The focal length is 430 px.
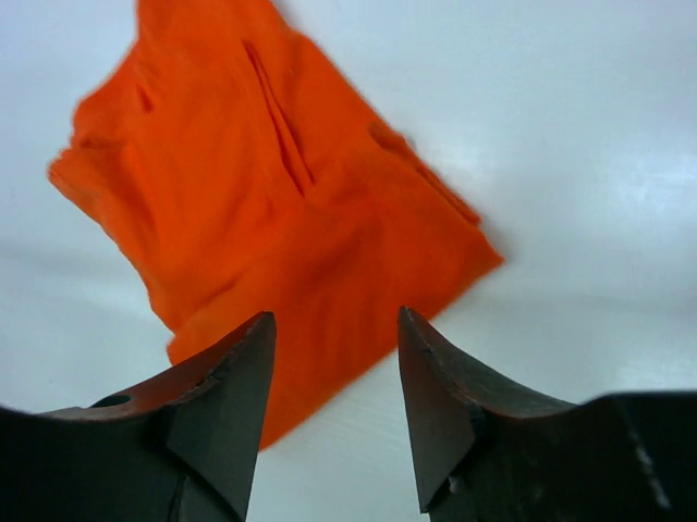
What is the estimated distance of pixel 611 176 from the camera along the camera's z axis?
201mm

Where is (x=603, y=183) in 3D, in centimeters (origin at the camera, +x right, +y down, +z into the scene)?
(12.0, -3.9, 20.3)

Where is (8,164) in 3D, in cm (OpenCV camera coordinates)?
(-32.0, -9.3, 39.7)

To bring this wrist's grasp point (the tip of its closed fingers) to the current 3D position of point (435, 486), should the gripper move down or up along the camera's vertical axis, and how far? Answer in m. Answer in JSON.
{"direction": "down", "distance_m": 0.025}

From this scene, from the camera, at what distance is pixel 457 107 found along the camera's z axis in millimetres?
226

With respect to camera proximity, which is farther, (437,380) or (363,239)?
(363,239)

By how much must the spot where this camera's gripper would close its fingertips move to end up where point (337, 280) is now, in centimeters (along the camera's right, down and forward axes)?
(-0.3, -1.0, 9.6)

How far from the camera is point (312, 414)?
0.29 metres

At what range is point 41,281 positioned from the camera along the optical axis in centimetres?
39.7

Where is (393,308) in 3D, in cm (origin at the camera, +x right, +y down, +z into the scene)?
(2.4, 2.4, 23.8)

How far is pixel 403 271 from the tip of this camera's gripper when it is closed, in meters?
0.09

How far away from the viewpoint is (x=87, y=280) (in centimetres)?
36.9

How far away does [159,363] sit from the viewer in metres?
0.34

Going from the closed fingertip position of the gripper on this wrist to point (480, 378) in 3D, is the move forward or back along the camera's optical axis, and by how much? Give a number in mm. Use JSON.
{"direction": "back", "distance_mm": 64}

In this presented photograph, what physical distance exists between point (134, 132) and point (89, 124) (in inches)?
1.71

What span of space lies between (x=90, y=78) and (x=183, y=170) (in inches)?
5.22

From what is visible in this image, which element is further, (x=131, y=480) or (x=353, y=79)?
(x=353, y=79)

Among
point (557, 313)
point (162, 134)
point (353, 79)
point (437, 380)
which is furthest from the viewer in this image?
point (162, 134)

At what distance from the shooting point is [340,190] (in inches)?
9.65

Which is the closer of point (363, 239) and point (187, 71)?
point (363, 239)

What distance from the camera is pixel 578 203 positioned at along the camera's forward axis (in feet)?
0.68

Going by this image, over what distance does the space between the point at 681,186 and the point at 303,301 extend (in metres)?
0.20

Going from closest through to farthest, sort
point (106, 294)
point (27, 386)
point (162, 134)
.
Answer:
point (162, 134), point (106, 294), point (27, 386)

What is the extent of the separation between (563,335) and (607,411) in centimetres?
20.5

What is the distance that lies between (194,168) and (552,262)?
228mm

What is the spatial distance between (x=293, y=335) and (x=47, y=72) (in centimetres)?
31.9

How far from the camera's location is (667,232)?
0.20 meters
